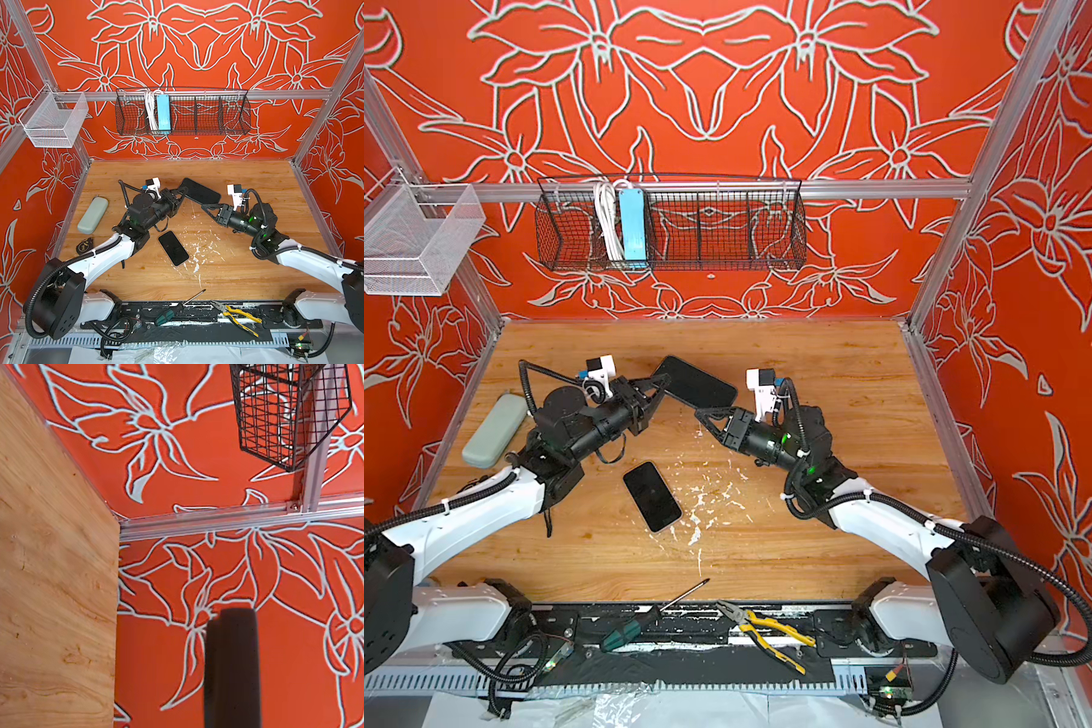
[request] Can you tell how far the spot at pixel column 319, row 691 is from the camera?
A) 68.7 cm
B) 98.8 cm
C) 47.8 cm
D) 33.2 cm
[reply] A)
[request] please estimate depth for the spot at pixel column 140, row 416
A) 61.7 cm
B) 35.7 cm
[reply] A)
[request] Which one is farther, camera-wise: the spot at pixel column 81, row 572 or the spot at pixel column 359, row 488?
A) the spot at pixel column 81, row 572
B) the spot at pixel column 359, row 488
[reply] B)
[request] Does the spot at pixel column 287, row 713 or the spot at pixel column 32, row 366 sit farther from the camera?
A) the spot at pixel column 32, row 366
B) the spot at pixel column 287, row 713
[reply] B)
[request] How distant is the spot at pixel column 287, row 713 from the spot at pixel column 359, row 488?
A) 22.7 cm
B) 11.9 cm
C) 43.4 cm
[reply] C)
